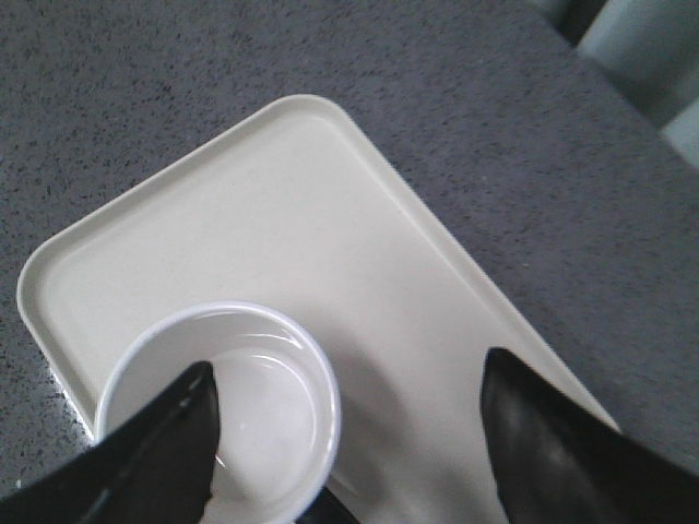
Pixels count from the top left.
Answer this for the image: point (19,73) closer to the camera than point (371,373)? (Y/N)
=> N.
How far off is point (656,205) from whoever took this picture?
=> 34.6 centimetres.
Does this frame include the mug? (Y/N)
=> Y.
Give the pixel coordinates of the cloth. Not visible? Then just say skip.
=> skip
